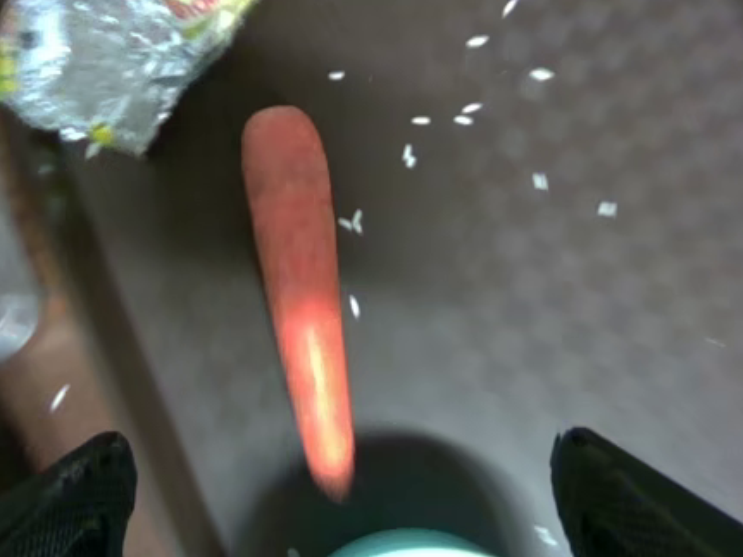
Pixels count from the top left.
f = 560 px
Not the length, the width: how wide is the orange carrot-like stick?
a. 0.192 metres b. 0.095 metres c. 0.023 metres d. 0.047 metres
c. 0.023 metres
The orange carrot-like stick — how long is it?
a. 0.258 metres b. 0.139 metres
b. 0.139 metres
